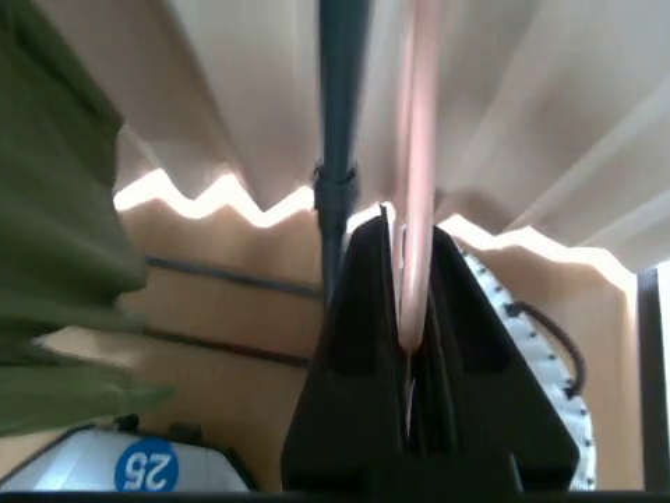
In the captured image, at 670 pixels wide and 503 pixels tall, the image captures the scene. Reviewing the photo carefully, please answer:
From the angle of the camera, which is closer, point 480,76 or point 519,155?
point 480,76

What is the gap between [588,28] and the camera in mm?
476

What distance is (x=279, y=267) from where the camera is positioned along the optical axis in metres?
1.028

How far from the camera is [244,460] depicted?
0.931m

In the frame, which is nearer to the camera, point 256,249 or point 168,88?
point 168,88

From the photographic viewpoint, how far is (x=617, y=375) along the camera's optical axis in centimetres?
102.2

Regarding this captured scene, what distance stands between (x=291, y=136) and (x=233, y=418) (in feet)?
1.912

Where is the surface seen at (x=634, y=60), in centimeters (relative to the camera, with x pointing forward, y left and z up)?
(50.7, -35.7, 22.8)

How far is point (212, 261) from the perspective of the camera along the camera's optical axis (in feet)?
3.357

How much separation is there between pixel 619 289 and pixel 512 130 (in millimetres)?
642

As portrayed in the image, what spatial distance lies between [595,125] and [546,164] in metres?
0.127

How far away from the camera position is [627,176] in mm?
724

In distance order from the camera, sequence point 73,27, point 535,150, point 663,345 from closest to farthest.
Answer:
point 73,27
point 535,150
point 663,345

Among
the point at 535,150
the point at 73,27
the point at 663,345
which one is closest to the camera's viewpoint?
the point at 73,27

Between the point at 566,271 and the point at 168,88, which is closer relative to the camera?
the point at 168,88

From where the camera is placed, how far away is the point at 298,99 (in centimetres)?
70.0

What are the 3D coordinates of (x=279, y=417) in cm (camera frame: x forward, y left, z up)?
(95.0, 11.3, -34.7)

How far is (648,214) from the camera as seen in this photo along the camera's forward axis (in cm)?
83.1

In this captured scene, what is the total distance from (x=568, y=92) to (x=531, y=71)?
0.235 feet

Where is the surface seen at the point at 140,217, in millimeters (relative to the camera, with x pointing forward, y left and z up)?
(1032, 431, 76)

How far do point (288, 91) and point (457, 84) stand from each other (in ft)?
0.814

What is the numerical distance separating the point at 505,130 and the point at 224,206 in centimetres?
64.0

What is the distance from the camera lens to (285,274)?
1.025 metres
